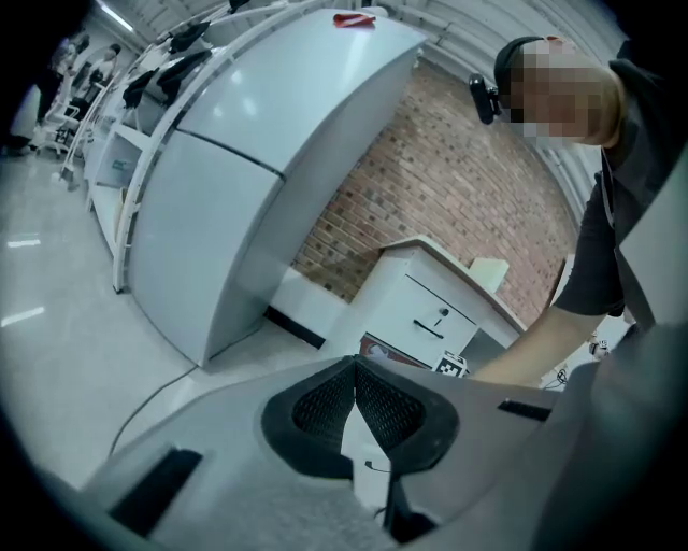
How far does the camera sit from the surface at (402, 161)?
843 millimetres.
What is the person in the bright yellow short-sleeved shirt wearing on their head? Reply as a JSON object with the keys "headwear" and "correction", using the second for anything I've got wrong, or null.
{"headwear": "a dark cap or headgear with a black device at the front", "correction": "The short-sleeved shirt is dark, not bright yellow."}
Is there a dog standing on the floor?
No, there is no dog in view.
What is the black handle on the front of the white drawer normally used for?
Pulling the drawer open
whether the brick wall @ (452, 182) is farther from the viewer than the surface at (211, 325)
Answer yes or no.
Yes.
